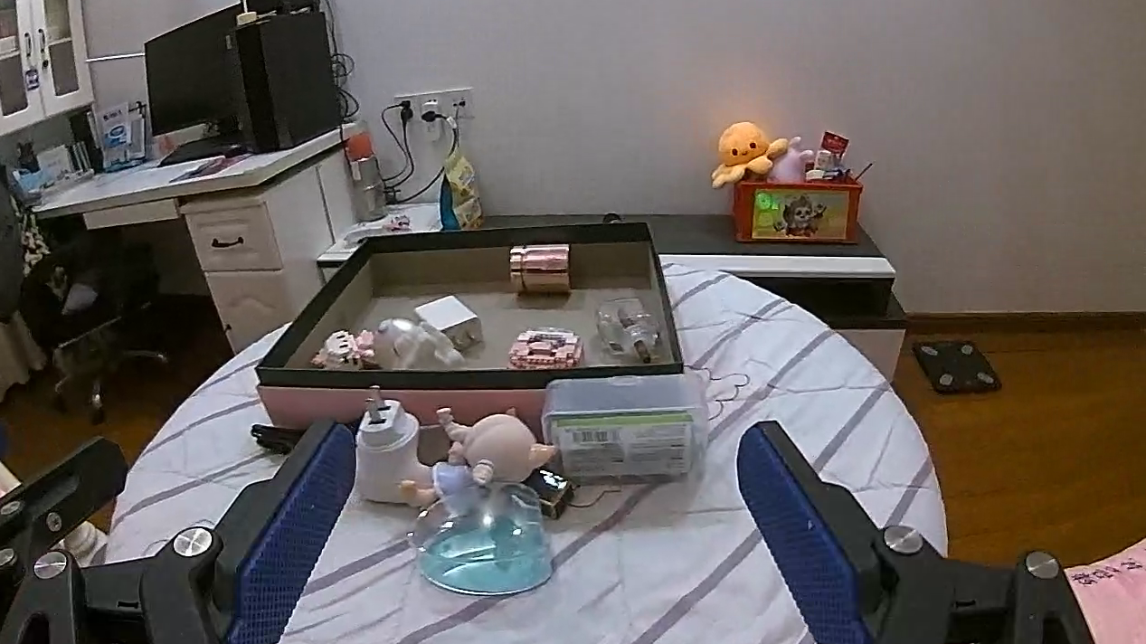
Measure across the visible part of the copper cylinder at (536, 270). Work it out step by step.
Actual size ≈ 5.3 cm
Endpoints: (510, 271), (570, 269)
Size in the image = √((570 − 510)² + (271 − 269)²) = 60 px
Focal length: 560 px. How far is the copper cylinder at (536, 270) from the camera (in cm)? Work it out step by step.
Depth = focal length × actual size / size in the image = 560 × 5.3 / 60 = 49.5 cm
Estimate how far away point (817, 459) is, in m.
0.294
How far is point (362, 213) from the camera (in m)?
1.620
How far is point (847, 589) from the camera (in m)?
0.062
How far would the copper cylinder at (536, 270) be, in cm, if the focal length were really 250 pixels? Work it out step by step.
Depth = focal length × actual size / size in the image = 250 × 5.3 / 60 = 22.1 cm
